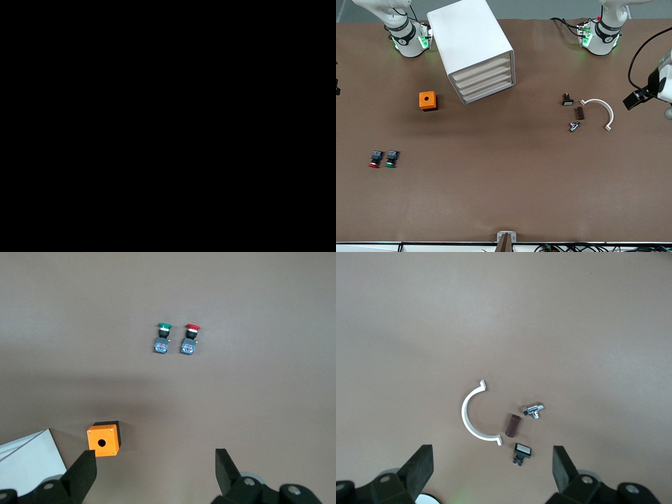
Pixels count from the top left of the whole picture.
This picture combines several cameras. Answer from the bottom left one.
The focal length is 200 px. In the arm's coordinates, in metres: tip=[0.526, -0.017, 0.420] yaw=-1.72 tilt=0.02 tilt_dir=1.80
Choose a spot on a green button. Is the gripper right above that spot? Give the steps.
Green button: at (162, 338)
Where the gripper would land: (166, 381)
Gap right in the image ≈ -0.009 m
Gap up in the image ≈ 0.120 m
Image right, in the arm's axes = (cos(yaw), sin(yaw)) = (cos(-1.72), sin(-1.72)) = (-0.149, -0.989)
Image up, in the arm's axes = (-sin(yaw), cos(yaw)) = (0.989, -0.149)
Move = gap right × image right + gap up × image up = -0.009 × (-0.149, -0.989) + 0.120 × (0.989, -0.149) = (0.120, -0.009) m
New position = tip + move = (0.526, -0.017) + (0.120, -0.009) = (0.646, -0.026) m
Distance to move = √(0.120² + (-0.009)²) = 0.120 m
Lined up (within 0.02 m)? 0.120 ≥ 0.02, so no
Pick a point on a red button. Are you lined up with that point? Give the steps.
Red button: at (190, 339)
Where the gripper would land: (166, 381)
Gap right in the image ≈ 0.065 m
Gap up in the image ≈ 0.116 m
Image right, in the arm's axes = (cos(yaw), sin(yaw)) = (cos(-1.72), sin(-1.72)) = (-0.149, -0.989)
Image up, in the arm's axes = (-sin(yaw), cos(yaw)) = (0.989, -0.149)
Move = gap right × image right + gap up × image up = 0.065 × (-0.149, -0.989) + 0.116 × (0.989, -0.149) = (0.105, -0.082) m
New position = tip + move = (0.526, -0.017) + (0.105, -0.082) = (0.631, -0.099) m
Distance to move = √(0.105² + (-0.082)²) = 0.133 m
Lined up (within 0.02 m)? 0.133 ≥ 0.02, so no
